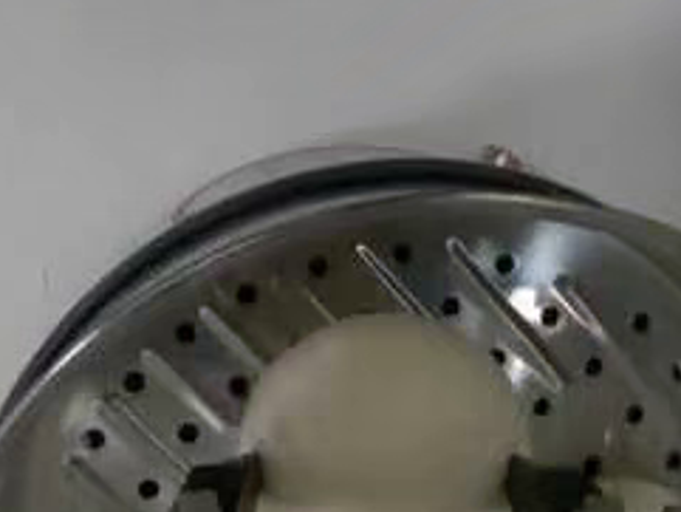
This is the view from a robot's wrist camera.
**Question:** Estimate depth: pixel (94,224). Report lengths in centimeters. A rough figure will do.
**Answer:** 43 centimeters

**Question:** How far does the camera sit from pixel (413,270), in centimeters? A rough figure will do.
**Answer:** 30 centimeters

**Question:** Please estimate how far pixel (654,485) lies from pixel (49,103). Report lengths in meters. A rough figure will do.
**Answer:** 0.30 meters

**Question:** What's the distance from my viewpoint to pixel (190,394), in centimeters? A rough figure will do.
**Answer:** 30 centimeters

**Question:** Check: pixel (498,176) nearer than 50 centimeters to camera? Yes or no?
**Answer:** yes

